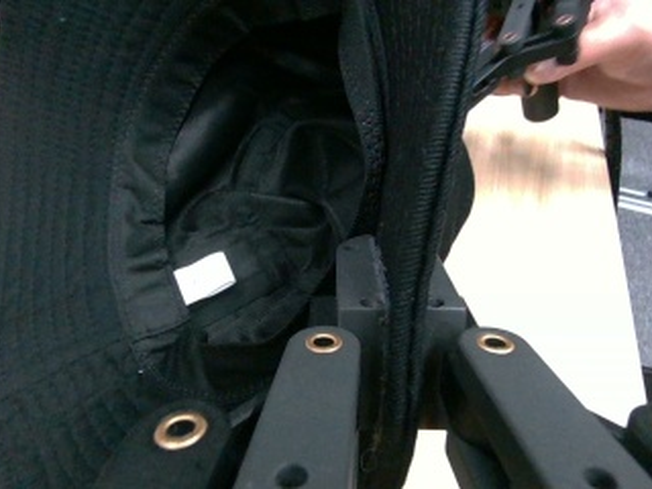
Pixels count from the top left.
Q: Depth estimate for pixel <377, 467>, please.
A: 8.4 cm
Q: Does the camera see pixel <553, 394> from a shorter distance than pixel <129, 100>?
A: yes
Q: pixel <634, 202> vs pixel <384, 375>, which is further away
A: pixel <634, 202>
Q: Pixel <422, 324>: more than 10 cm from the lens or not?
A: no
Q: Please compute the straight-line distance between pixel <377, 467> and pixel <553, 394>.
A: 4.0 cm
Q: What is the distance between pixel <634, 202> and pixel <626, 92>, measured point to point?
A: 118.1 cm
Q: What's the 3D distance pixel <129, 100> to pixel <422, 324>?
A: 19.7 cm
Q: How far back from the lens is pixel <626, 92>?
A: 27.9 cm
